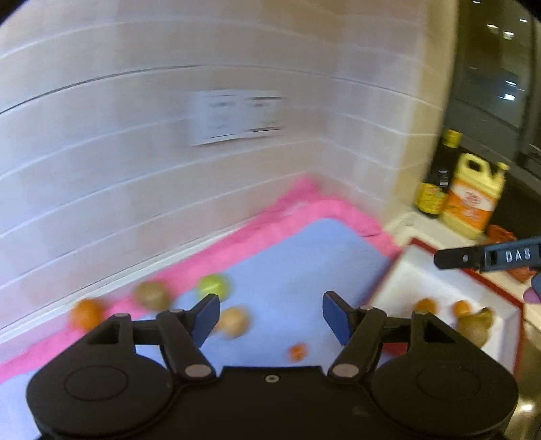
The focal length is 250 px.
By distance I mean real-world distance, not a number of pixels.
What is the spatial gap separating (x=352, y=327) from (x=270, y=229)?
42.4 centimetres

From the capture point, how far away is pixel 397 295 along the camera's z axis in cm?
41.2

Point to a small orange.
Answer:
(298, 352)

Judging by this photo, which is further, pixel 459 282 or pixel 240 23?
pixel 459 282

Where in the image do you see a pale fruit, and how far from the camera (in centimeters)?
(235, 322), 33.0 centimeters

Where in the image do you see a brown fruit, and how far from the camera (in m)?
(477, 327), 0.293 m

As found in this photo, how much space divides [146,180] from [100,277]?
181 millimetres

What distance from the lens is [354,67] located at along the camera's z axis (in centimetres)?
41.3

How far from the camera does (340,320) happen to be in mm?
110

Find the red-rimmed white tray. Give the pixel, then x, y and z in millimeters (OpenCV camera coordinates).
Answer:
(450, 281), at (360, 91, 414)

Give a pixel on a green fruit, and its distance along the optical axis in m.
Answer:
[214,287], 0.371 m

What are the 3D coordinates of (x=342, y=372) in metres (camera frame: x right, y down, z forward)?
(0.018, 0.035, 0.057)

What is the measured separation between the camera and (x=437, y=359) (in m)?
0.054

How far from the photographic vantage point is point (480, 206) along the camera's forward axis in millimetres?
515

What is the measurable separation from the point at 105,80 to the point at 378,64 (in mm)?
461

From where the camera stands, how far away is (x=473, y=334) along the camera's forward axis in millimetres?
290

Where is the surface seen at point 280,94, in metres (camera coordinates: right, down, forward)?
(0.014, -0.258, 0.411)

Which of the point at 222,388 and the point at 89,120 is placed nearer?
the point at 222,388

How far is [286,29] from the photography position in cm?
33.4

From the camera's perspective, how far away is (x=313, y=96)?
466 mm

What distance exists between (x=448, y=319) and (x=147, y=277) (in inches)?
21.37

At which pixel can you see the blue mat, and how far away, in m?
(291, 271), 0.455 m

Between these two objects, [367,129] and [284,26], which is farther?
[367,129]
